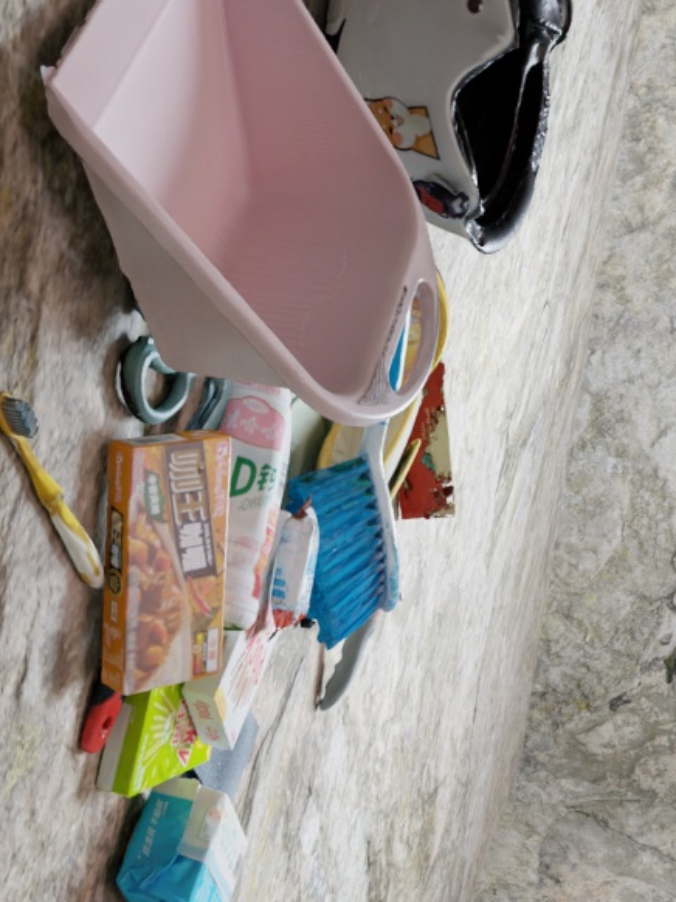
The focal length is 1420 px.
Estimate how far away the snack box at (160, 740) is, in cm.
98.0
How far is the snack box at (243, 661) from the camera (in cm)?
101.1
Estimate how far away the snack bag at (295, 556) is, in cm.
99.3
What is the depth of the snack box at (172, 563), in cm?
85.2
